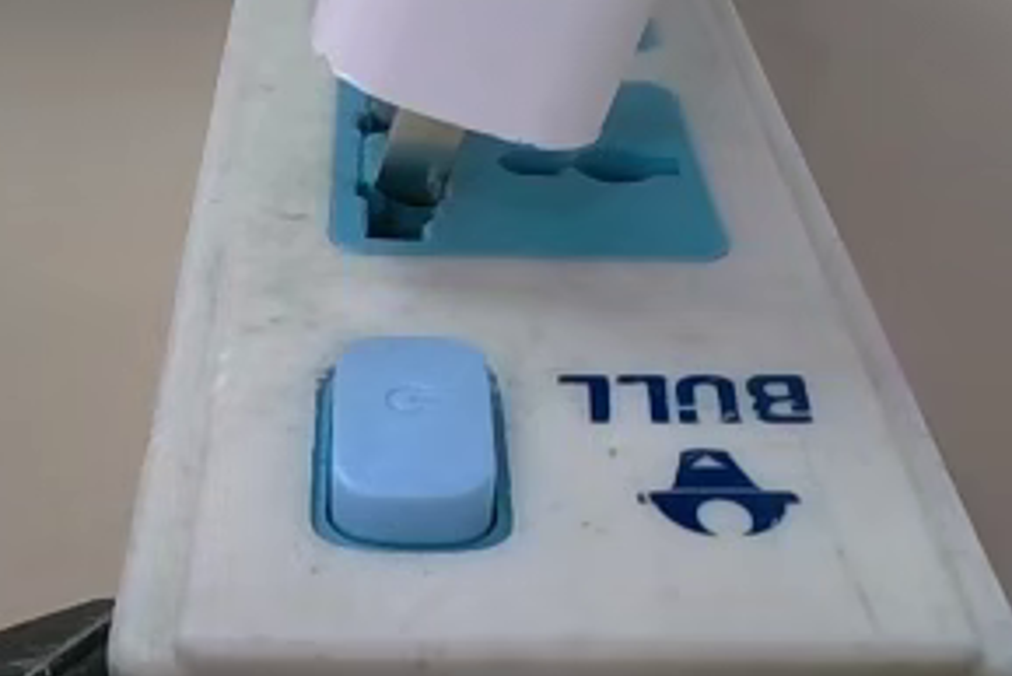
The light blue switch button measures 1cm across.
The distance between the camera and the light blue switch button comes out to 9cm.
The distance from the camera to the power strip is 8cm.
